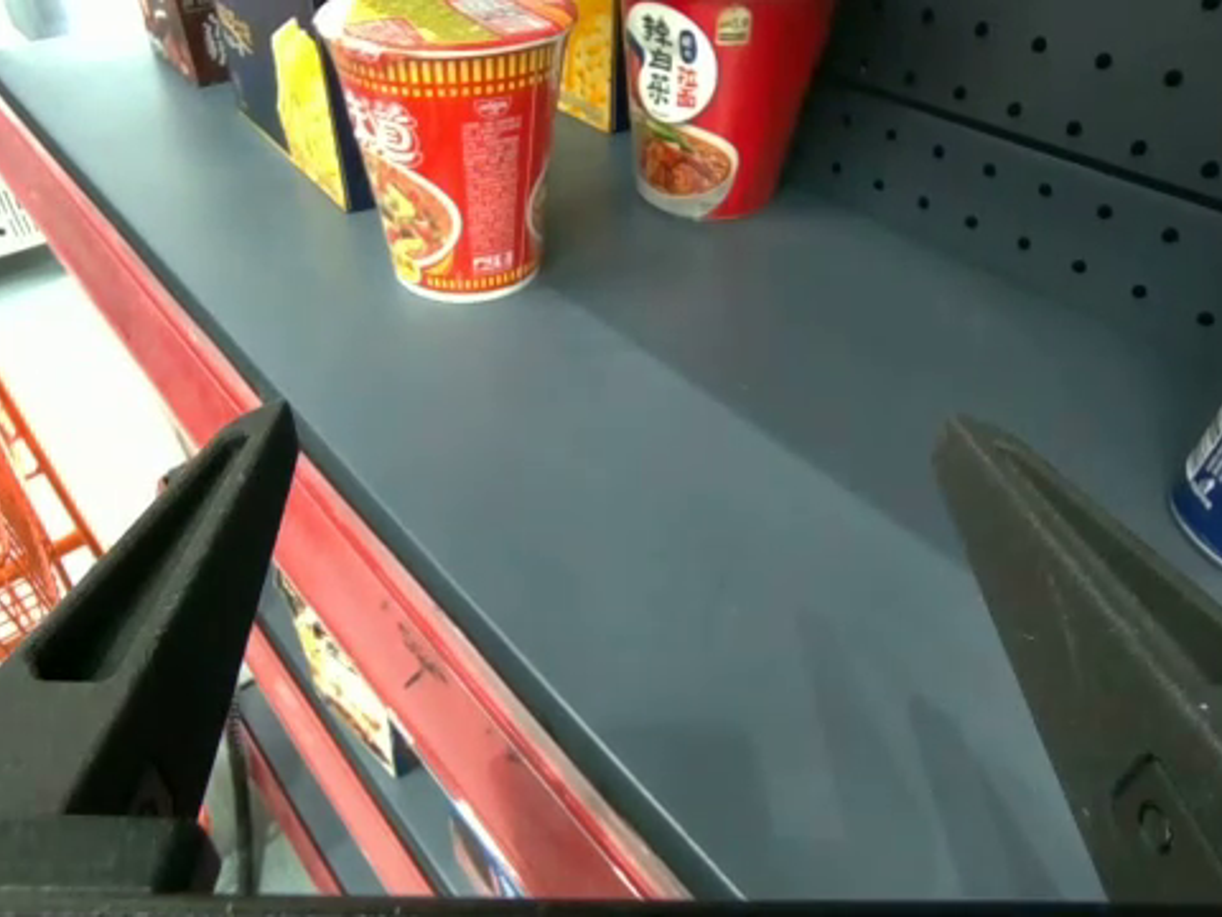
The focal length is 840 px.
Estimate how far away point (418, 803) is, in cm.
56.5
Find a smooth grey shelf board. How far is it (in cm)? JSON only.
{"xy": [625, 447], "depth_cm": 29.8}
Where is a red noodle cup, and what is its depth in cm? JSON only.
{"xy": [721, 52], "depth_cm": 36.3}
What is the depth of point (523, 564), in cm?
26.2
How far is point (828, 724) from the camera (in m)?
0.22
